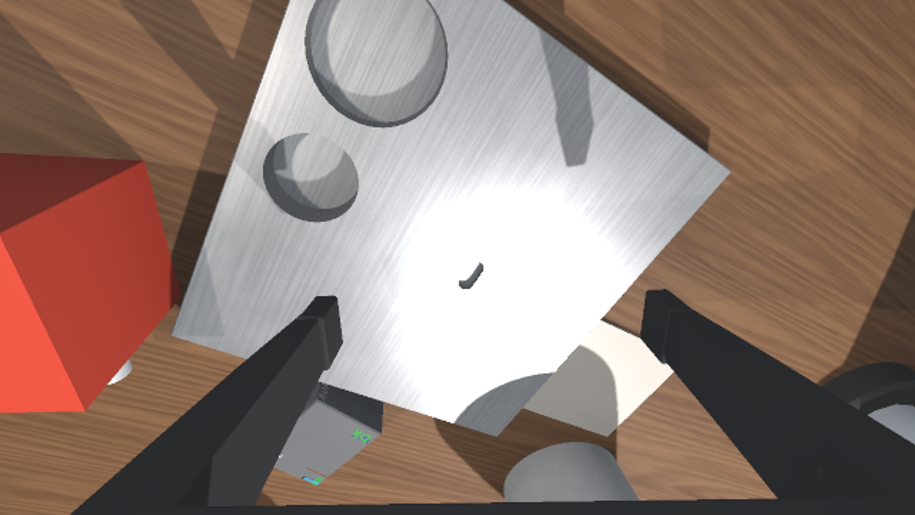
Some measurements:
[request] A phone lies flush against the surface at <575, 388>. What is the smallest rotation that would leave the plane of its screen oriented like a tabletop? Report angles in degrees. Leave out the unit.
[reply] 0
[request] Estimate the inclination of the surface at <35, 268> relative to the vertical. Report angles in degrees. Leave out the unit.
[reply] 0
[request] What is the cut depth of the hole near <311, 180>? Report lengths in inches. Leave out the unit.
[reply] 0.6
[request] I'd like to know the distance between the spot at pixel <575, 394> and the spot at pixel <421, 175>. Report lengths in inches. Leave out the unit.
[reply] 6.8
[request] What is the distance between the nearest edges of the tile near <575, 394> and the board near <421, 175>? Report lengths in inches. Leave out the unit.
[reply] 0.3
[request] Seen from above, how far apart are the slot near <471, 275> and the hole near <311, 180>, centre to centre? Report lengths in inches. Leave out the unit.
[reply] 3.1
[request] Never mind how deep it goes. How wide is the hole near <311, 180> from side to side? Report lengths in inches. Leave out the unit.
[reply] 1.4
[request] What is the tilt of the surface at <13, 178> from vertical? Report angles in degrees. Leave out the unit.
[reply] 0
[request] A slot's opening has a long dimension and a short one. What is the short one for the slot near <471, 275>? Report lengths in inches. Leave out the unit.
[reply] 0.3
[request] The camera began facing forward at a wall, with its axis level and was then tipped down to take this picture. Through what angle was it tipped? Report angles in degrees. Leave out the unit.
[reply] 60
